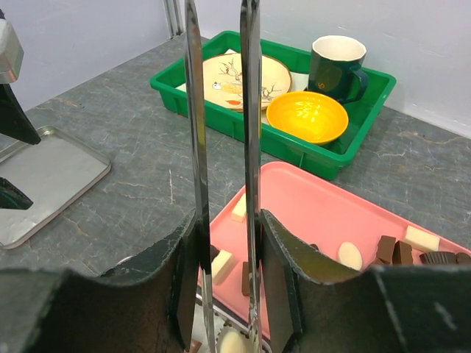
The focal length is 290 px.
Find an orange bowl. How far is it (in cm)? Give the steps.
Location: (311, 117)
Edge pixels: (273, 100), (344, 130)
Apparent size = sqrt((344 - 273)^2 + (130 - 100)^2) = 77 px
Physical size: about 12.5 cm
Depth = focal length * physical size / apparent size = 290 * 12.5 / 77 = 47.1 cm
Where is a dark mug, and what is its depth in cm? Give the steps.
Location: (337, 55)
Edge pixels: (336, 99), (342, 36)
Apparent size = sqrt((342 - 336)^2 + (99 - 36)^2) = 63 px
Physical size: about 10.6 cm
Depth = focal length * physical size / apparent size = 290 * 10.6 / 63 = 48.8 cm
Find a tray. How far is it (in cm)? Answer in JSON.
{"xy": [54, 170], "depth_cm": 45.8}
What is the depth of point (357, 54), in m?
0.460
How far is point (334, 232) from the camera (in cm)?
37.1
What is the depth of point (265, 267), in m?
0.122
